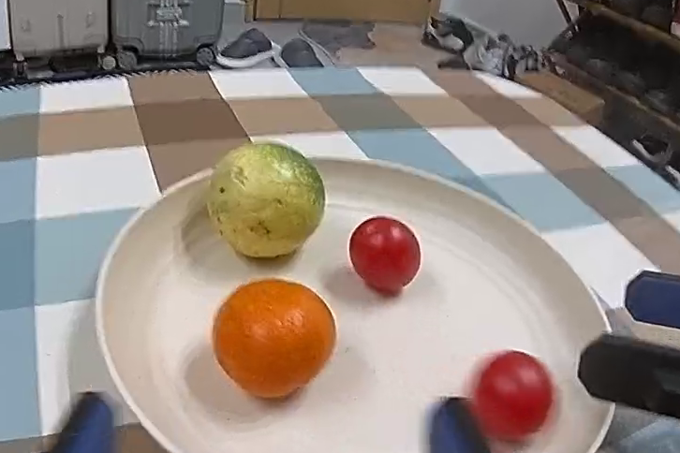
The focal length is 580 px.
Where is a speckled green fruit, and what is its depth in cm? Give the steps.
Pixel: (268, 187)
Edge pixels: (207, 200), (324, 200)
Span in the image = 324 - 207 = 117 px
Real span ≈ 4.8 cm
Distance = focal length · real span / span in the image = 580 · 4.8 / 117 = 23.8 cm
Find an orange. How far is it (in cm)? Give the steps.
Pixel: (273, 330)
Edge pixels: (231, 377), (315, 293)
Span in the image = √((315 - 231)² + (377 - 293)²) = 119 px
Real span ≈ 3.8 cm
Distance = focal length · real span / span in the image = 580 · 3.8 / 119 = 18.5 cm
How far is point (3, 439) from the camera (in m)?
0.17
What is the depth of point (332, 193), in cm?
28.6
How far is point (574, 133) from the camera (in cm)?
43.8
